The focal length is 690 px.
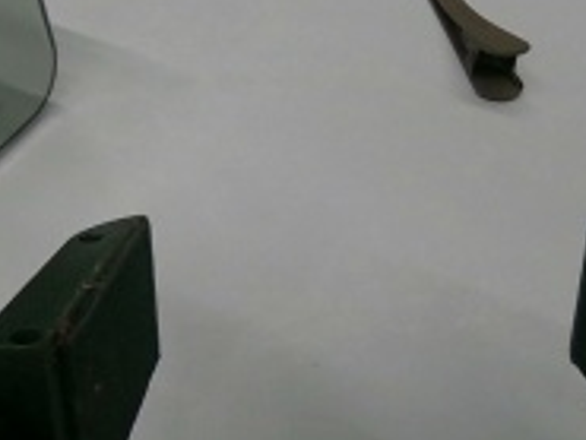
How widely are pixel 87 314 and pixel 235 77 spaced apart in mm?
131

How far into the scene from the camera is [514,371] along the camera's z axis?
136 mm

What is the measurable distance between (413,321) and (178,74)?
99 millimetres

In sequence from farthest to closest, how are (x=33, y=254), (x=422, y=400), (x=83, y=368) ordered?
(x=33, y=254) > (x=422, y=400) > (x=83, y=368)

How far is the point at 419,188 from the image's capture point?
0.552ft

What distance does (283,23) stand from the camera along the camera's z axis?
0.693ft

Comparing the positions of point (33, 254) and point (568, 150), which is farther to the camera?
point (568, 150)

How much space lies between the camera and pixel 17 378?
0.067 m

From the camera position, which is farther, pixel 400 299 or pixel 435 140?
pixel 435 140

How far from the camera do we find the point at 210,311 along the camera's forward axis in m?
0.145

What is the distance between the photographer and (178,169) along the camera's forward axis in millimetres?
171

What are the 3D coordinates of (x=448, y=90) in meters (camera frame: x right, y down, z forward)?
(0.043, -0.036, 0.193)

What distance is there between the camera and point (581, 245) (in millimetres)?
157

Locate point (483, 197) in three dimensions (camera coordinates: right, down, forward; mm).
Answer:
(46, -5, 166)

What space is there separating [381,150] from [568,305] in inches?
2.35

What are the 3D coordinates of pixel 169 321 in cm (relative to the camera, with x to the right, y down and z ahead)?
(-2.6, 2.1, 14.3)

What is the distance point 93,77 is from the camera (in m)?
0.193

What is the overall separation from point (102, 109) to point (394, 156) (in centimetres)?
7.8

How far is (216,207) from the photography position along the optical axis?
0.163 m

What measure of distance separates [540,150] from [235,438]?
0.108 m

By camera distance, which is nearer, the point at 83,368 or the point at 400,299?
the point at 83,368

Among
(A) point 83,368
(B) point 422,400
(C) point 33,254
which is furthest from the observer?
(C) point 33,254

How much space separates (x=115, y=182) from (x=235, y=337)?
0.175ft
